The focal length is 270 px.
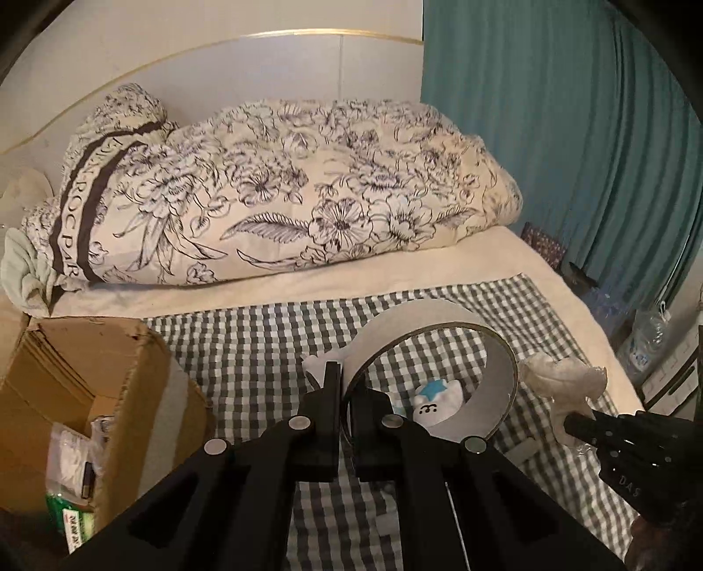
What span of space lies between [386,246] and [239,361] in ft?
0.989

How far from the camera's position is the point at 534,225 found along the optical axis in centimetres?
143.2

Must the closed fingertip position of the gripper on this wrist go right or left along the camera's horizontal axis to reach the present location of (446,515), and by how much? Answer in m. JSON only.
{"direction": "right", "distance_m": 0.023}

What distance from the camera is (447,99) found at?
0.880 meters

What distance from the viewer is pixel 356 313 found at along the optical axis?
14.70 inches

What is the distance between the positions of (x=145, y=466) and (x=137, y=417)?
0.033 metres

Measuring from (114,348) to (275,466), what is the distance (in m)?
0.214

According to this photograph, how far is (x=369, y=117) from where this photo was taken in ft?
1.817

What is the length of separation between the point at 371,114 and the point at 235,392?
0.662 meters

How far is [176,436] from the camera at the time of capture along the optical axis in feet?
0.520

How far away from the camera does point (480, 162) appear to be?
1.711 feet

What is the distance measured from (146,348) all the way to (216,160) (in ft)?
1.218

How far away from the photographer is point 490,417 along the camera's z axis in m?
0.131

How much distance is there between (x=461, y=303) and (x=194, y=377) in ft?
1.245

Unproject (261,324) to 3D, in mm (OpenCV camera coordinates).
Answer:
(-108, 31, 361)

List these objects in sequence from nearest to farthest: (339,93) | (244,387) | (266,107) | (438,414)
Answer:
(438,414)
(244,387)
(266,107)
(339,93)

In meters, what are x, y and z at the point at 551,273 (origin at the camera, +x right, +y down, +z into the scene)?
(0.443, -0.059, 0.441)

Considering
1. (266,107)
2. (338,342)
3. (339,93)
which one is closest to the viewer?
(338,342)

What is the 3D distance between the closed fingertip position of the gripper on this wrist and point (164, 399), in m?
0.134

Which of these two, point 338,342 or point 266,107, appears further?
point 266,107

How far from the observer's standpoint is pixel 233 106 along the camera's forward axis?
523mm

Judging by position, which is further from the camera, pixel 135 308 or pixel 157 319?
pixel 135 308

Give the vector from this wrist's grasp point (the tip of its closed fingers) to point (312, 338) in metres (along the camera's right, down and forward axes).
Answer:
(-0.036, 0.013, 0.215)

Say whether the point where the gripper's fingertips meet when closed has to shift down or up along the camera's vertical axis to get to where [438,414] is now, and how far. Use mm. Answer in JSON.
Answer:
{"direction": "down", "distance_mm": 71}

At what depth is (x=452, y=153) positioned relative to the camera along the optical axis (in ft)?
1.659

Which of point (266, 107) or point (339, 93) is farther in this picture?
point (339, 93)

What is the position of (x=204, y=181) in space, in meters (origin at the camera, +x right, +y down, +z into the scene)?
(-0.219, -0.193, 0.366)
